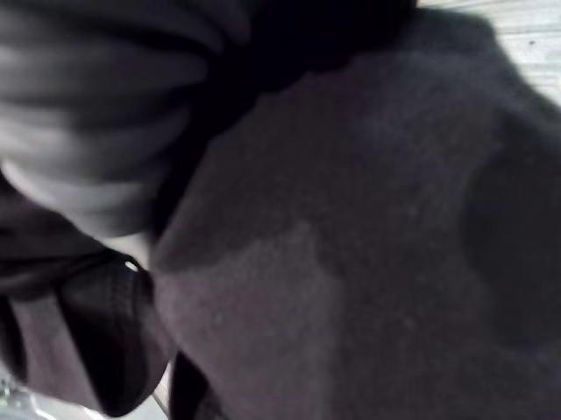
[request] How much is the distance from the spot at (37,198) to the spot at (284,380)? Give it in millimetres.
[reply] Roughly 87 mm
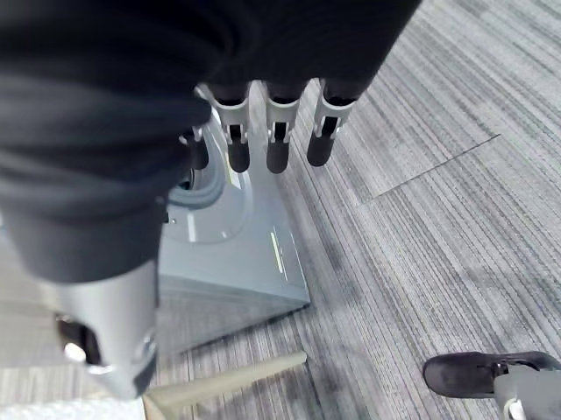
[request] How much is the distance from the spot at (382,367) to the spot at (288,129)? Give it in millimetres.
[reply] Roughly 522 mm
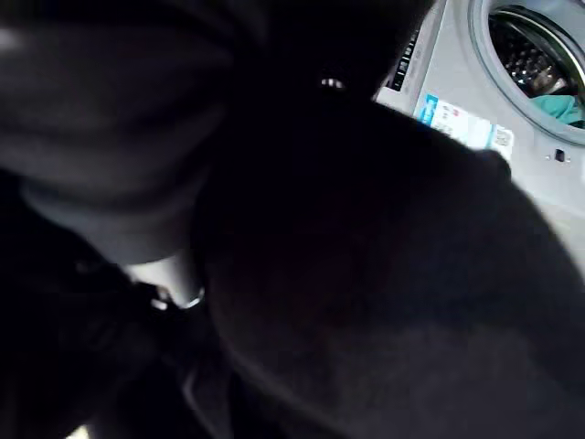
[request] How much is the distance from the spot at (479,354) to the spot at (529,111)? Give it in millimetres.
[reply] Roughly 540 mm
